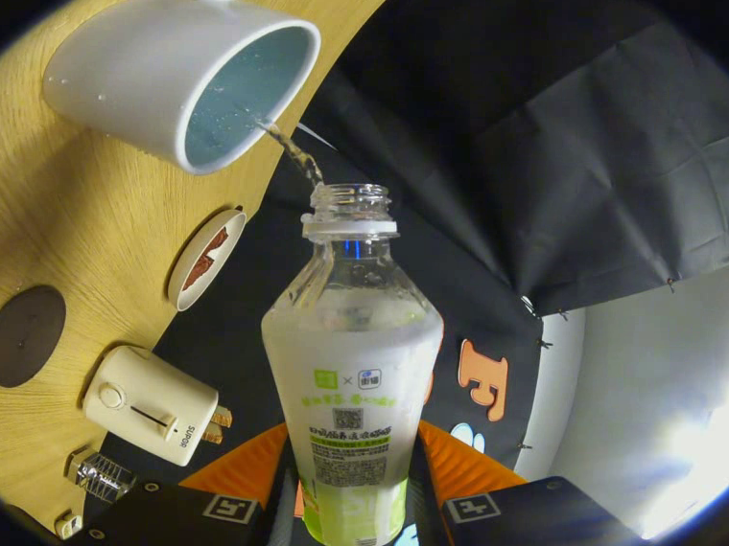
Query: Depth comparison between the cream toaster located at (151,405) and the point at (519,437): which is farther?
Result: the point at (519,437)
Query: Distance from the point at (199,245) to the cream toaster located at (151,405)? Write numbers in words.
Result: ten inches
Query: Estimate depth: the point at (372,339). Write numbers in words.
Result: three inches
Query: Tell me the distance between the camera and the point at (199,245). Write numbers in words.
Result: fifteen inches
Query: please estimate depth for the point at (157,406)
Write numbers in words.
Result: ten inches
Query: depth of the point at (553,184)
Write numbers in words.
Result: thirty inches
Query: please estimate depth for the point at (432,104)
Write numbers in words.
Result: twenty-seven inches
